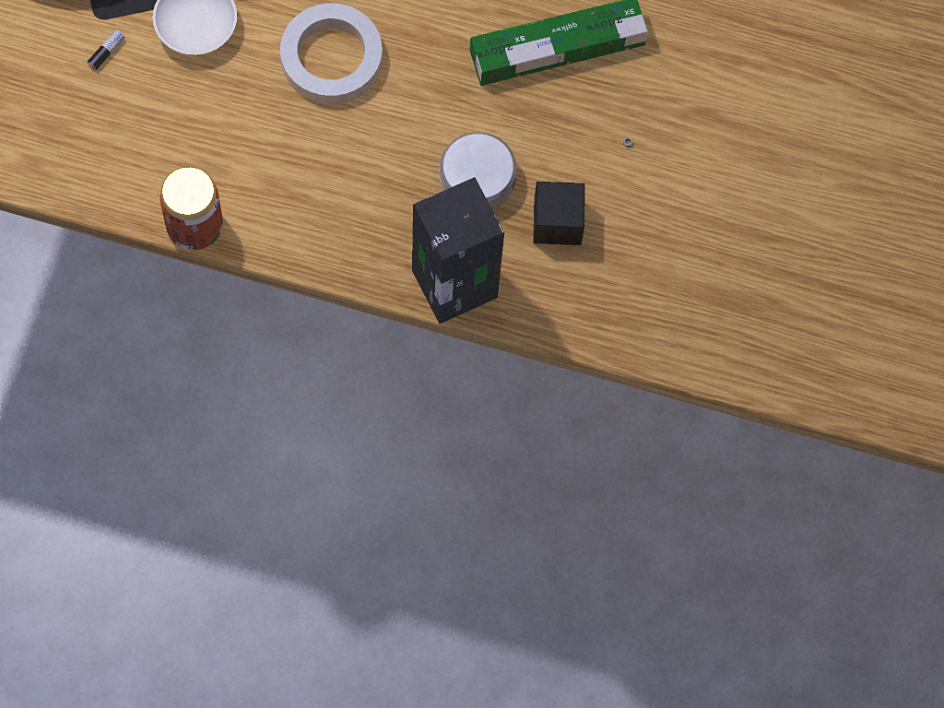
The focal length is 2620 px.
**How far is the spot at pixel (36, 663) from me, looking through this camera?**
3.34 m

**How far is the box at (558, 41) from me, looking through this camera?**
2.93 m

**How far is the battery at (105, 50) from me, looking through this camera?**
2.94 m

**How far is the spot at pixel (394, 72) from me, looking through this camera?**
2.96 m

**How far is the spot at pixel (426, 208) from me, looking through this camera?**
2.69 m

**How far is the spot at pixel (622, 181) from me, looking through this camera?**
2.92 m

